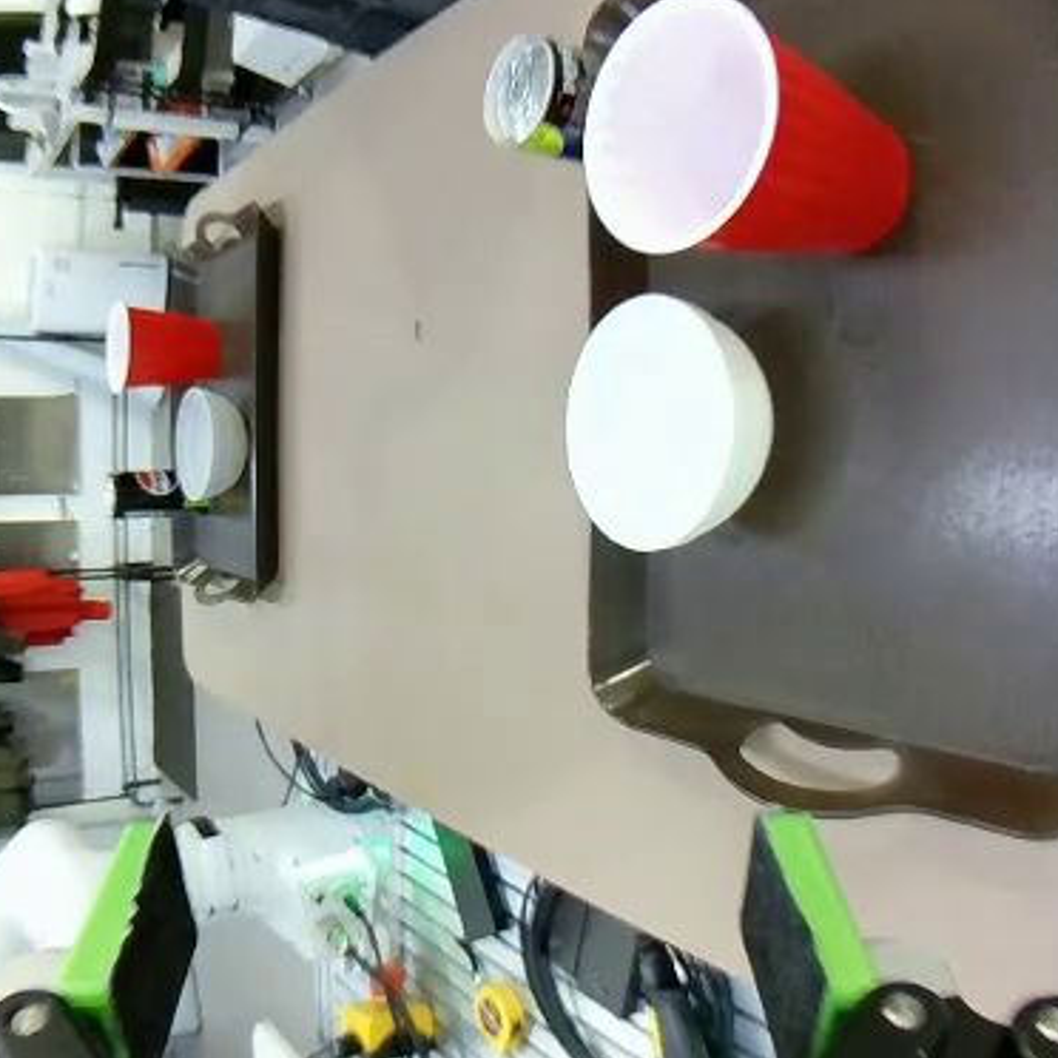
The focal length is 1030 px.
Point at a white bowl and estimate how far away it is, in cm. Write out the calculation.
Location: (669, 413)
Edges: (669, 297), (669, 547)
Apparent span = 547 − 297 = 250 px
Real span ≈ 10.7 cm
Distance = focal length × real span ÷ apparent span = 1030 × 10.7 ÷ 250 = 44.1 cm
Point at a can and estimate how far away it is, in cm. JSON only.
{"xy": [536, 78], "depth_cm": 47.2}
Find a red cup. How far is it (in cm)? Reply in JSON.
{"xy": [726, 143], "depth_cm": 34.5}
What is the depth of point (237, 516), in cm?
103.0
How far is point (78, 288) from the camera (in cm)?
427.9
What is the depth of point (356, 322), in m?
0.82
